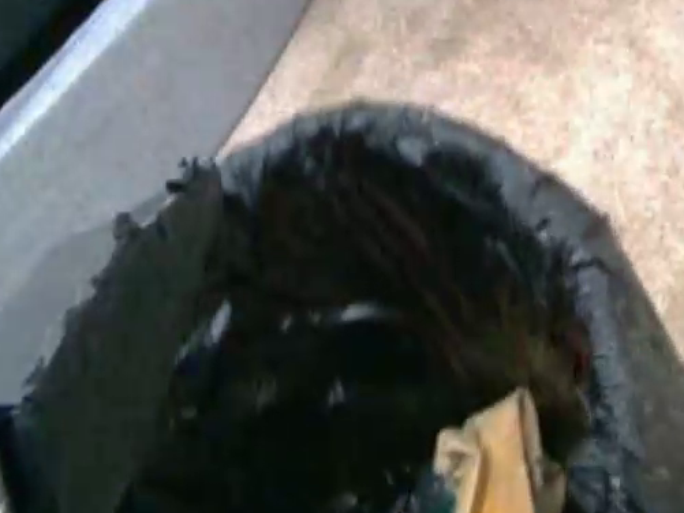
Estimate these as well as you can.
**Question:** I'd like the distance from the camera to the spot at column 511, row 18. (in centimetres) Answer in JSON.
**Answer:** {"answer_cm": 77.4}

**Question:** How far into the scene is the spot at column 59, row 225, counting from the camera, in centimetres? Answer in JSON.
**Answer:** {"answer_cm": 72.6}

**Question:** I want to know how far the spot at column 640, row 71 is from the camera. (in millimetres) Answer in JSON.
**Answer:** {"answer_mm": 661}

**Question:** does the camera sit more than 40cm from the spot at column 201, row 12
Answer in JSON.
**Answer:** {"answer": true}

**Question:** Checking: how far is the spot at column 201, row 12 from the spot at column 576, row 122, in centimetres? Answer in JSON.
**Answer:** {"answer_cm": 43.7}

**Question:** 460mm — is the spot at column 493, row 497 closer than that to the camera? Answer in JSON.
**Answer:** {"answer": true}

